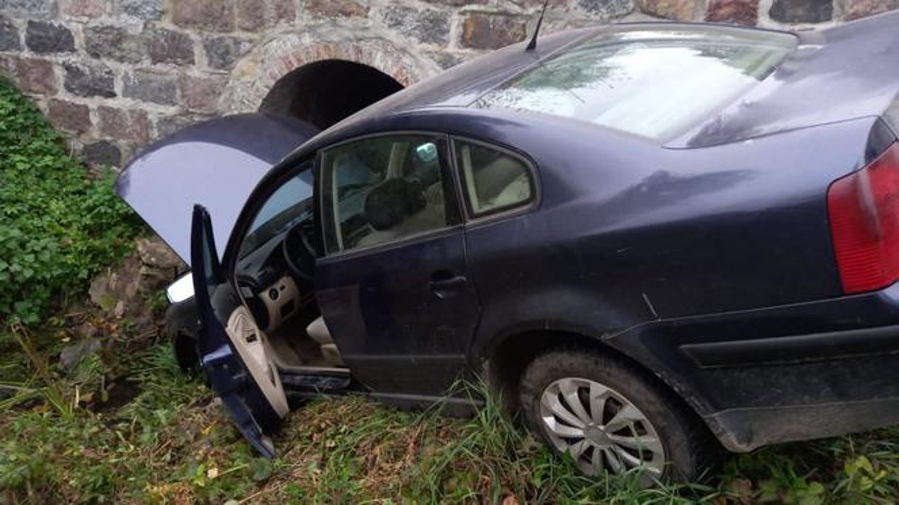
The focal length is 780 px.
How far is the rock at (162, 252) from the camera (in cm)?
596.5
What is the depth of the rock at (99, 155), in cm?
683.6
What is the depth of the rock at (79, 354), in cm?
533.2
